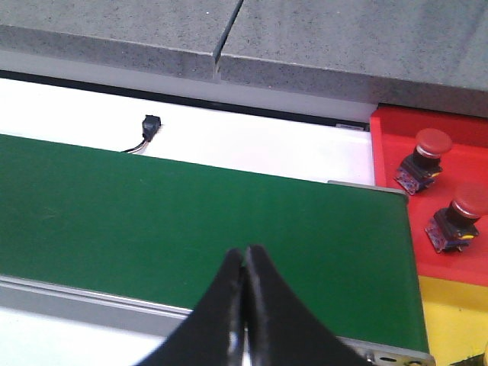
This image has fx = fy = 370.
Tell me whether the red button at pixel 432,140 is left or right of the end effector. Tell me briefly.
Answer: Right!
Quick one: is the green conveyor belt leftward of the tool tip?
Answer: Yes.
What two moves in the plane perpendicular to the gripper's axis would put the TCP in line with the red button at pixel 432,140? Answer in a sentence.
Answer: Move 8.0 inches right and 1.6 inches down.
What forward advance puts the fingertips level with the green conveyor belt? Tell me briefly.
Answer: Roughly 7.9 inches ahead of the tips.
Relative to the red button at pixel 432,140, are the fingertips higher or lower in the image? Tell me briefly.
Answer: In the image, the fingertips appear lower than the red button at pixel 432,140.
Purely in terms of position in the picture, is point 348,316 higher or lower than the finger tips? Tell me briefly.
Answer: In the picture, point 348,316 appears lower than the finger tips.
